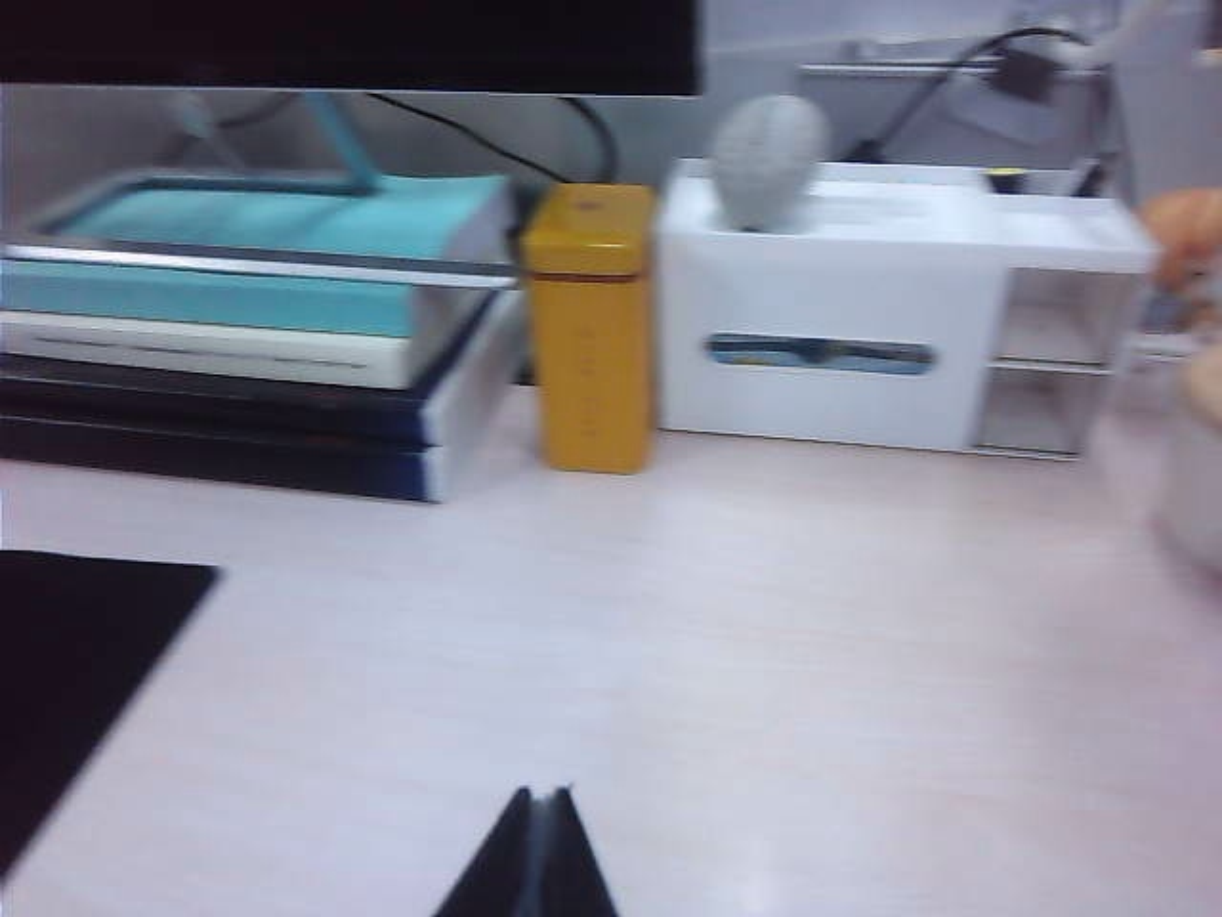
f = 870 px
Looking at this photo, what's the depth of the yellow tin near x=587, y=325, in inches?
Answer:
16.9 in.
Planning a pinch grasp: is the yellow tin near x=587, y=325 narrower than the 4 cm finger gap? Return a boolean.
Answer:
False
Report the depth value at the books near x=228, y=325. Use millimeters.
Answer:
477 mm from the camera.
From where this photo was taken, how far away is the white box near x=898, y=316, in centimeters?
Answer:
About 44.3 cm.
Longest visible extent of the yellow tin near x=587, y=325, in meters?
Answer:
About 0.152 m.
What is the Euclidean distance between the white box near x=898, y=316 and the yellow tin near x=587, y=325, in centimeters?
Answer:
Best guess: 15.9 cm.
